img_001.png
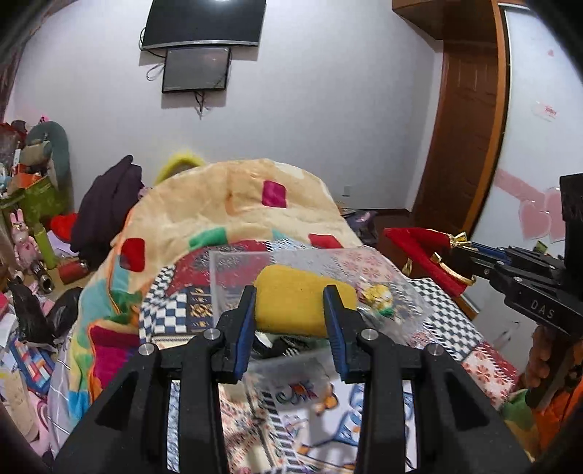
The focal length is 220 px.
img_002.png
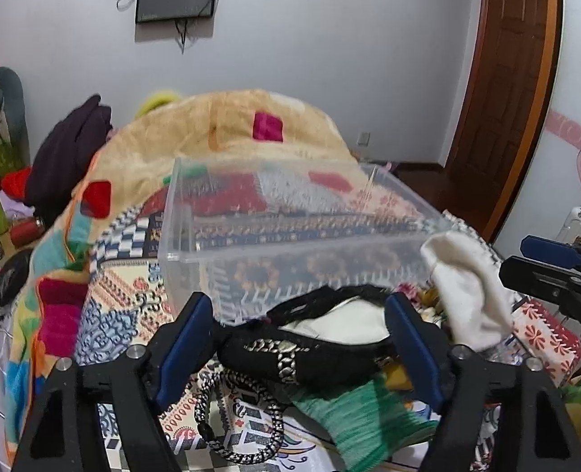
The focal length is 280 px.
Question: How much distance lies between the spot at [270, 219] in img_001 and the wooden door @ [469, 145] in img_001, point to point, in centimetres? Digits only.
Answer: 190

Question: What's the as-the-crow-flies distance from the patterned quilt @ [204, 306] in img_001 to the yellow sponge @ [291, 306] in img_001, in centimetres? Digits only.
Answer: 22

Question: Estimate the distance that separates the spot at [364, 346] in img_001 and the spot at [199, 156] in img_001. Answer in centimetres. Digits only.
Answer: 149

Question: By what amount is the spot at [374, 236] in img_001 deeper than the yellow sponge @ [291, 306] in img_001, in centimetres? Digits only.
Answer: 151

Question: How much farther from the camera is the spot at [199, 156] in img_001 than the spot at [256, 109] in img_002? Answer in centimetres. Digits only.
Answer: 62

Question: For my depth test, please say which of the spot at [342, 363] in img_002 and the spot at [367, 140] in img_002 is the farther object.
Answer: spot at [367, 140] in img_002

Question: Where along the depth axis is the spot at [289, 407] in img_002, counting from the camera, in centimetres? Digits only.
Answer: 16

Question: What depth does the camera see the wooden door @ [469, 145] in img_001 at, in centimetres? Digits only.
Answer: 135

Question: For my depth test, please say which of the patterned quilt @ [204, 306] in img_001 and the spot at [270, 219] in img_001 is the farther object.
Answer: spot at [270, 219] in img_001

